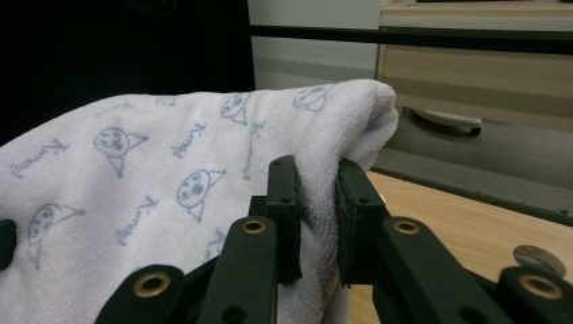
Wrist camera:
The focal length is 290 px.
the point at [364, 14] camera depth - 1194mm
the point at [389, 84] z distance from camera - 1346mm
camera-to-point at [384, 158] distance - 1563mm
